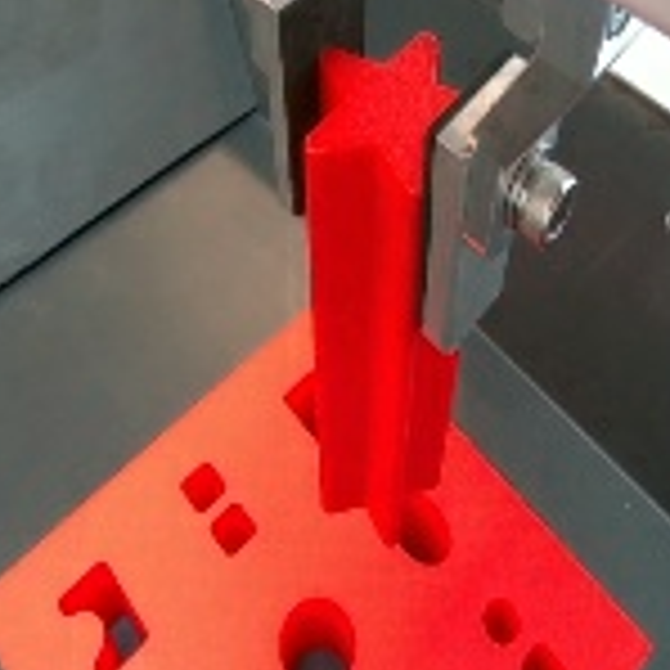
In terms of distance to the camera, which is greater: the point at x=204, y=308 or the point at x=559, y=78?
The point at x=204, y=308.
I'd like the distance from the camera to the point at x=132, y=105.
It's roughly 0.543 metres from the lens.
For the log: distance between the point at x=415, y=249 and the point at x=227, y=204?
About 0.432 metres.
need distance the point at x=559, y=78 to the point at x=478, y=159
That's roughly 0.016 metres.
Find out if the point at x=128, y=559 is farther than 0.84 metres from the camera
Return a boolean.
false
Compute the depth of the point at x=478, y=159 in camera coordinates.
Around 0.107 metres.
